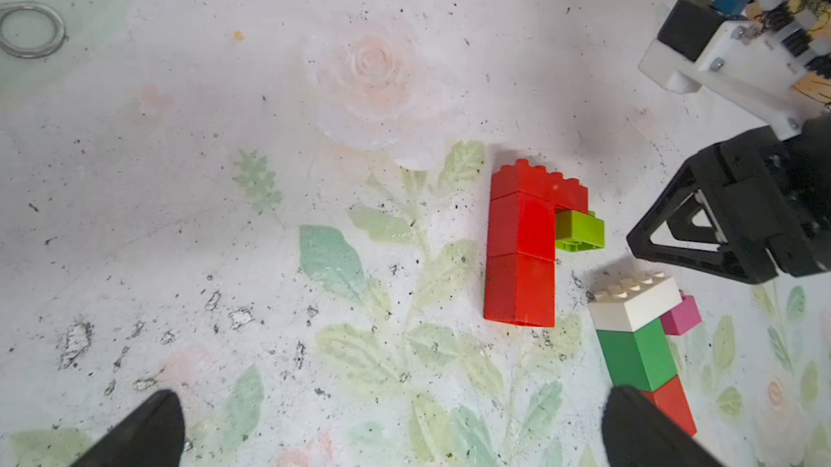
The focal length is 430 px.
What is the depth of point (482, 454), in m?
0.265
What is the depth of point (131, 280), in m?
0.208
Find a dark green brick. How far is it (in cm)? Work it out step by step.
Pixel: (639, 353)
Edge pixels: (607, 366), (669, 348)
Apparent size = sqrt((669 - 607)^2 + (366 - 348)^2) = 65 px
Real size: about 4.4 cm
Depth = focal length * real size / apparent size = 430 * 4.4 / 65 = 29.1 cm
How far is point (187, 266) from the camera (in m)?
0.220
